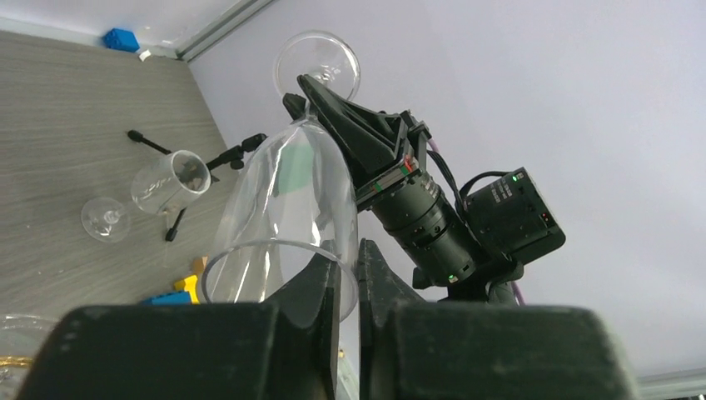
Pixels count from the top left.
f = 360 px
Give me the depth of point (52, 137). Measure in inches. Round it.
Somewhere near 19 in.
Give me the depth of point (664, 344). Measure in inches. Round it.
Somewhere near 27 in.
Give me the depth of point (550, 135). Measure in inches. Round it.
Somewhere near 26 in.
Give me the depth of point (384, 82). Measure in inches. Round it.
Somewhere near 28 in.
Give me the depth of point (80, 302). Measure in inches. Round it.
Somewhere near 17 in.
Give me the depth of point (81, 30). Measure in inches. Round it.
Somewhere near 23 in.
